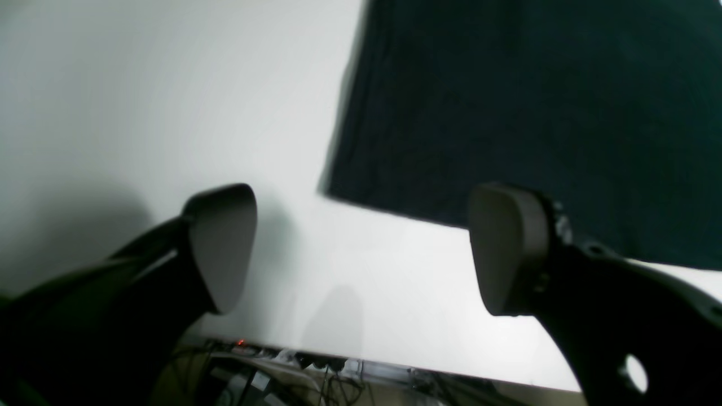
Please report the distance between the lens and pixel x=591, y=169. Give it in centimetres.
23.4 centimetres.
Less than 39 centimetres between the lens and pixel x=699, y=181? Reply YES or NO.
YES.
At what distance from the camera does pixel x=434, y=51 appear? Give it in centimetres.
24.4 centimetres.
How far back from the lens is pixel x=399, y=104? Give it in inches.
8.9 inches.
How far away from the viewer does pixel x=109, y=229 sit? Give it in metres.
0.176 metres.
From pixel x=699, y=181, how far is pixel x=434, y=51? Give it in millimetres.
240 millimetres.
